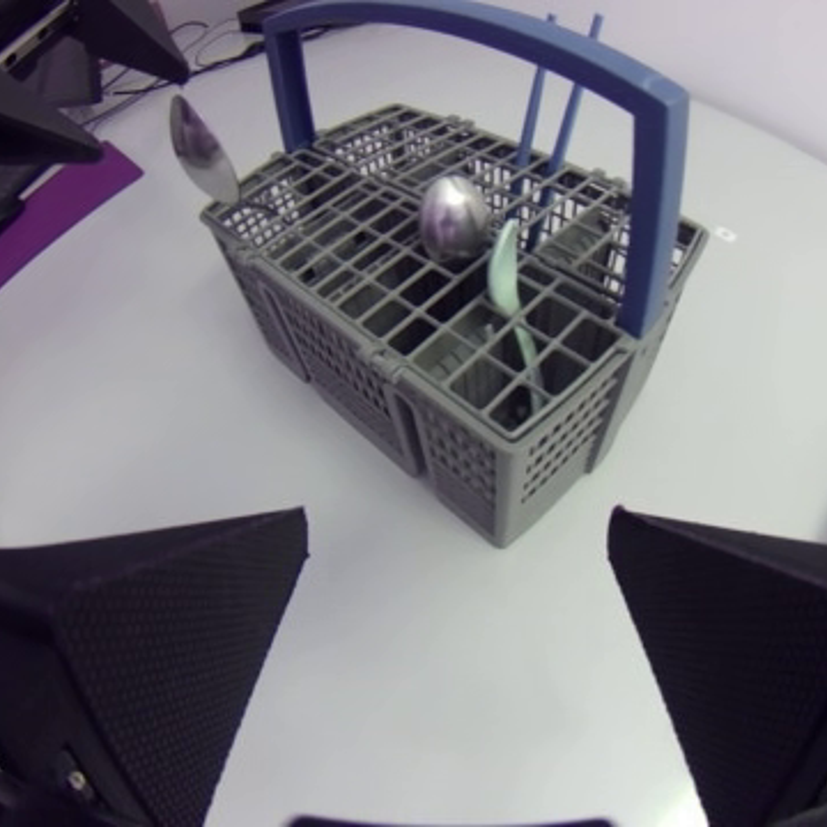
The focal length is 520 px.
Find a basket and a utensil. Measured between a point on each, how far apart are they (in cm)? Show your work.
Basket: at (380, 320), depth ≈ 19.6 cm
Utensil: at (451, 210), depth ≈ 18.9 cm
Offset in the image plane ≈ 4.9 cm
Depth offset = 19.6 − 18.9 = 0.7 cm
Total distance = √(offset in the image plane² + depth offset²) = √(4.9² + 0.7²) = 4.9 cm
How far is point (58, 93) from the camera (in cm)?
63.9
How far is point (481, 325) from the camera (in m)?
0.19
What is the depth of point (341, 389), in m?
0.27
